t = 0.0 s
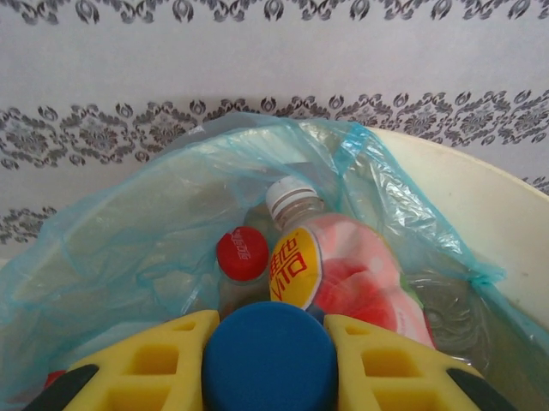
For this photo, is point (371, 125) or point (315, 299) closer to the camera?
Point (315, 299).
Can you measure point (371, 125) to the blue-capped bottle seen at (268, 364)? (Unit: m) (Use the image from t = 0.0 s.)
0.295 metres.
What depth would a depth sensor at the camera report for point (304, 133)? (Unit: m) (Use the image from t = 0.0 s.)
0.171 metres.
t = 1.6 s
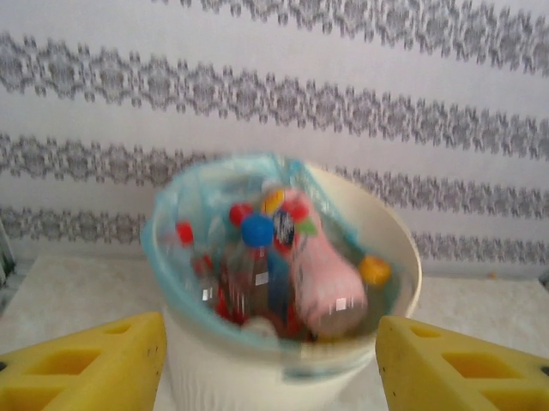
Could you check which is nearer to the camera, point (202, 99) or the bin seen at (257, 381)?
The bin seen at (257, 381).
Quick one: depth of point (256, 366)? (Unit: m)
0.246 metres.
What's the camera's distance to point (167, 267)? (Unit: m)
0.262 metres.
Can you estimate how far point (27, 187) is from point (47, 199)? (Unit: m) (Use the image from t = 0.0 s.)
0.025 metres.
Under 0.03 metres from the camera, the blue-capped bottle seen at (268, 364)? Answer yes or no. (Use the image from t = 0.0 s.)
No.
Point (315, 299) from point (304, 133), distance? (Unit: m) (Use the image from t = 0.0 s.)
0.082 metres.
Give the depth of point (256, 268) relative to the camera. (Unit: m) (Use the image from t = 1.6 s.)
0.328 metres.
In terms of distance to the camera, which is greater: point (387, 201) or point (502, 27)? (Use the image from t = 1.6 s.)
Point (387, 201).
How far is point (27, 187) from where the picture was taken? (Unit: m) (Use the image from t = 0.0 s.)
0.336 metres.
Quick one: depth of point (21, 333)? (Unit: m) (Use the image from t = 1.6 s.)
0.491 metres.
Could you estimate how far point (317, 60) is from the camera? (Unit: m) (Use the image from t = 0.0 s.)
0.258 metres.
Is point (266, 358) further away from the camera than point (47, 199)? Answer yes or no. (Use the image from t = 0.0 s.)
No.
